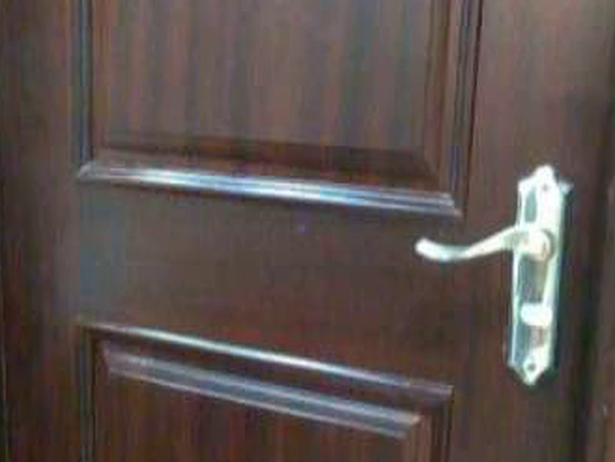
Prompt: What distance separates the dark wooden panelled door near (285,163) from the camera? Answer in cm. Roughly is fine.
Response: Depth: 64 centimeters.

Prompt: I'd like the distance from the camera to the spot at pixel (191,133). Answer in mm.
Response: Somewhere near 676 millimeters.

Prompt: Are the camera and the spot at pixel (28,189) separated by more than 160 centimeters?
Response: no

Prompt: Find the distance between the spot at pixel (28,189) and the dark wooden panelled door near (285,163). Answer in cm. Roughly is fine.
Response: ~33 centimeters

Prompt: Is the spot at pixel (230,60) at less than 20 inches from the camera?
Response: no

